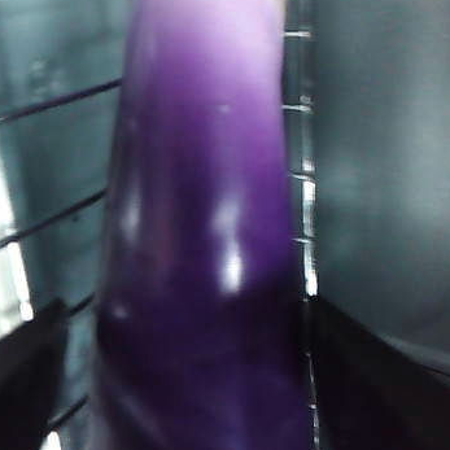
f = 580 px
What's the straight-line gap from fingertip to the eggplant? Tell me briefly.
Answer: The straight-line distance between the gripper tips and the eggplant is 22 mm.
